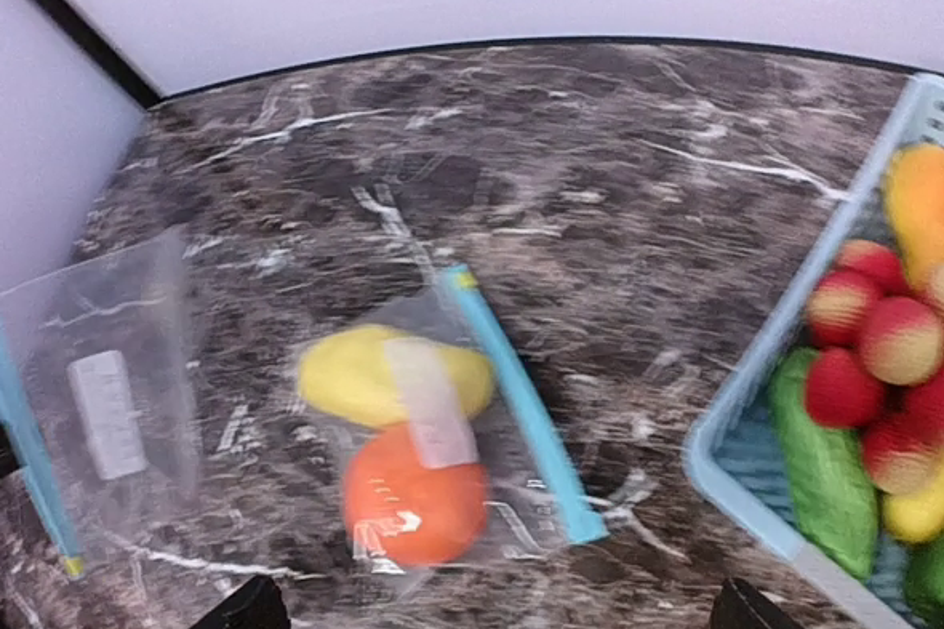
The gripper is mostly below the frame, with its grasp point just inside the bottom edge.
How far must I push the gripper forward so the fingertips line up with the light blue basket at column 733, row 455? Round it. 0.16 metres forward.
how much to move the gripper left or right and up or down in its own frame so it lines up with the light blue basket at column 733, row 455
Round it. It's 0.13 metres right and 0.09 metres down in the gripper's frame.
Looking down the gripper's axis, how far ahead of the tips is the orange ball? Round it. Approx. 0.13 metres.
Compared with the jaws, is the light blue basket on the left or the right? The light blue basket? right.
